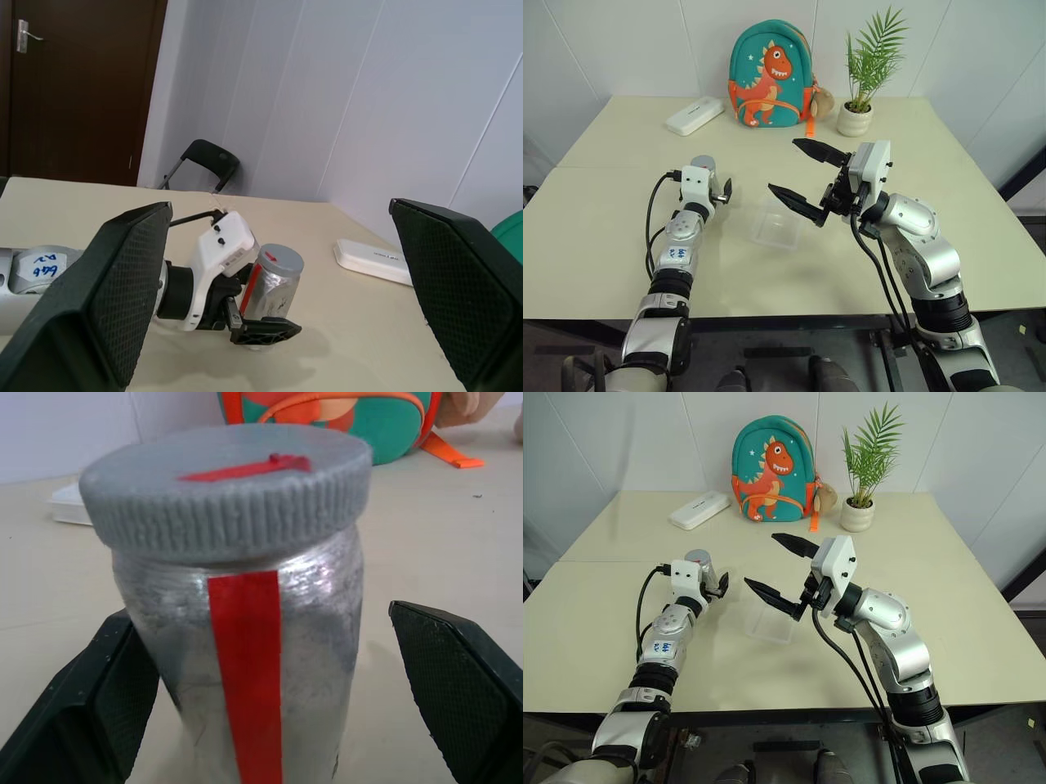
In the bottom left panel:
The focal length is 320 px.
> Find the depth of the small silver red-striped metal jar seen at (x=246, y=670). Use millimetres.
57 mm
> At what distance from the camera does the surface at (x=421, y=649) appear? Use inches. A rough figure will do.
3 in
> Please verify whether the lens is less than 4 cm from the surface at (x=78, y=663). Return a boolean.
false
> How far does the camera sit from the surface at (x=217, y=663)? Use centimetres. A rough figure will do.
6 cm
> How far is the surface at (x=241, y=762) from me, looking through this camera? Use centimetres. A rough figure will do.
7 cm
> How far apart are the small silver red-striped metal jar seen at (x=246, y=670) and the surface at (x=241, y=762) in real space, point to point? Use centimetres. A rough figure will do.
2 cm
